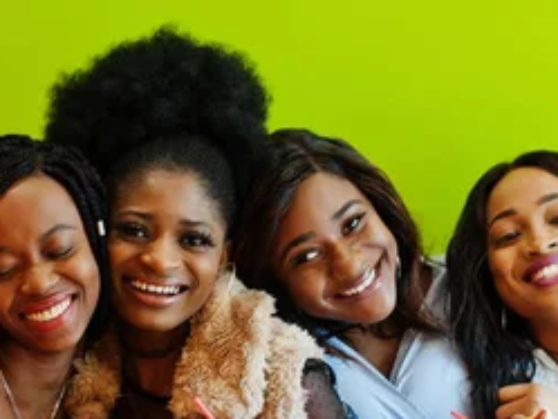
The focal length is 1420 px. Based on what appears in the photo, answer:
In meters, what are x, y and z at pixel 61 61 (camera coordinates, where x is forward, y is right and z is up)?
(3.22, -0.48, 0.33)

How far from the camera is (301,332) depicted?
8.24 ft

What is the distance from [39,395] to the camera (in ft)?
8.13

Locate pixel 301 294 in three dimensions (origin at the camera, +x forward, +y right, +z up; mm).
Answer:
(2732, 43, -164)

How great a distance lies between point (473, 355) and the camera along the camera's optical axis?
277 centimetres

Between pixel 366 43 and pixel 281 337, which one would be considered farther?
pixel 366 43

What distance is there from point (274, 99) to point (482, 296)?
690 millimetres

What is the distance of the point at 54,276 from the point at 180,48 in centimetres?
60

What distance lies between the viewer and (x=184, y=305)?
8.31ft

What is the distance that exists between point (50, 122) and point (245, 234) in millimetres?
432

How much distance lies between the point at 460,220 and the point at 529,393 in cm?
50

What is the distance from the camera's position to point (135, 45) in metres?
2.77

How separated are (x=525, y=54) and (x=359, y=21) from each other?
1.24ft

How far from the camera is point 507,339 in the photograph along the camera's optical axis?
111 inches

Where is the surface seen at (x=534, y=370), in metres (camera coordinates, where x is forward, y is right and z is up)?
(2.78, 0.50, -0.32)

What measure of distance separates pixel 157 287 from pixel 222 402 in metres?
0.24

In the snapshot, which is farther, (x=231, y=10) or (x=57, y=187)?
(x=231, y=10)

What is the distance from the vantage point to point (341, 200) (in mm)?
2747

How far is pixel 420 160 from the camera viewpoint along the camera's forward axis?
10.5 feet

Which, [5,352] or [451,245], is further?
[451,245]

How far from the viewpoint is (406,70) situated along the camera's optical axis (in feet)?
10.5
